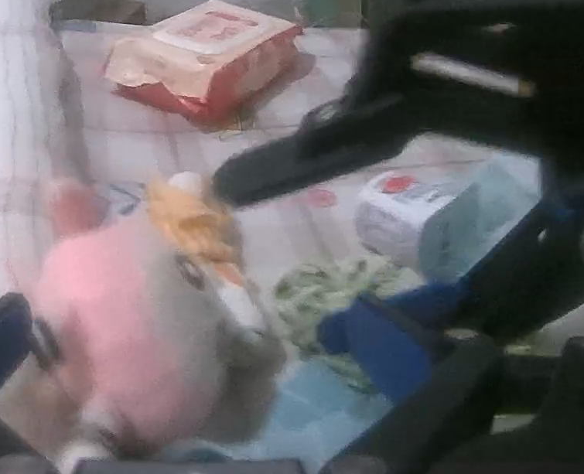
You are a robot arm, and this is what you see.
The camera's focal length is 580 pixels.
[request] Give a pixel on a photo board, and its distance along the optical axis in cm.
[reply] Not in view.
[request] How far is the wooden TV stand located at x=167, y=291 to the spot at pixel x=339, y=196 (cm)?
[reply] Not found.
